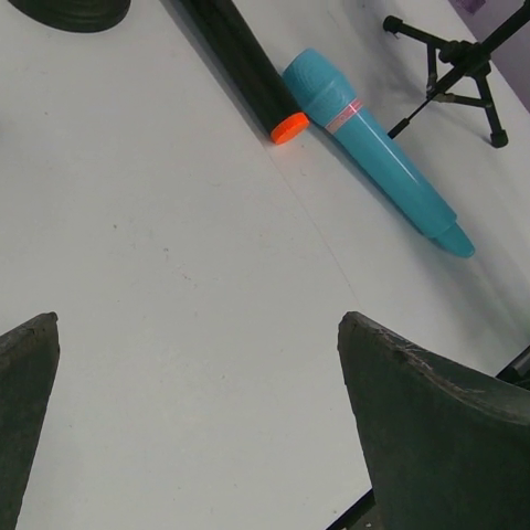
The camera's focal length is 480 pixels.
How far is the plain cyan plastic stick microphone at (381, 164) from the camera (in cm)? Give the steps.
Actual size ≈ 22.4 cm
Opposite edges: (296, 59), (454, 254)
Size in pixels = √((454 − 296)² + (254 − 59)²) = 251 px
Depth = focal length × actual size / size in pixels = 480 × 22.4 / 251 = 42.8 cm
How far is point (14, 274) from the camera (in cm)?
28.4
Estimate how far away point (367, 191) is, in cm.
43.1
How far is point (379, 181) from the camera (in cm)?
42.7
